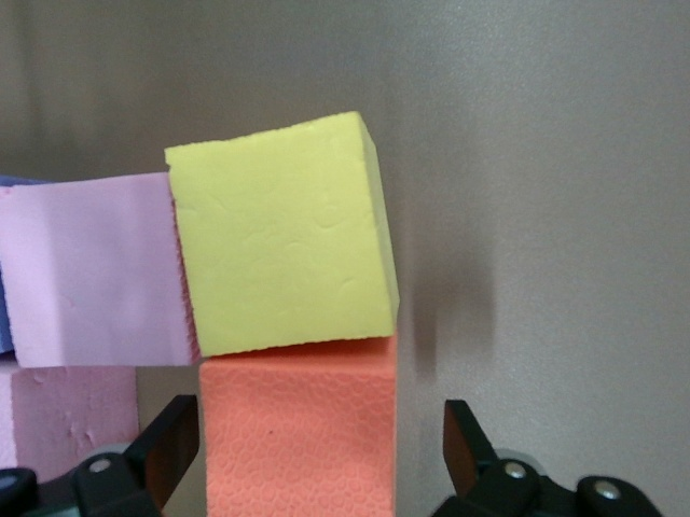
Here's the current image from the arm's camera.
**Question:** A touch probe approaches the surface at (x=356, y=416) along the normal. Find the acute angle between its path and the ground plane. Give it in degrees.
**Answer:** Around 88°.

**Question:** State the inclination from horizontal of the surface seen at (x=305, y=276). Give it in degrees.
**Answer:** Around 1°.

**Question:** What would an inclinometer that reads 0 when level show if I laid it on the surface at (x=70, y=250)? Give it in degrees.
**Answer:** Around 1°.

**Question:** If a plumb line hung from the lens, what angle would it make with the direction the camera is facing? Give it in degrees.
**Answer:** Around 10°.

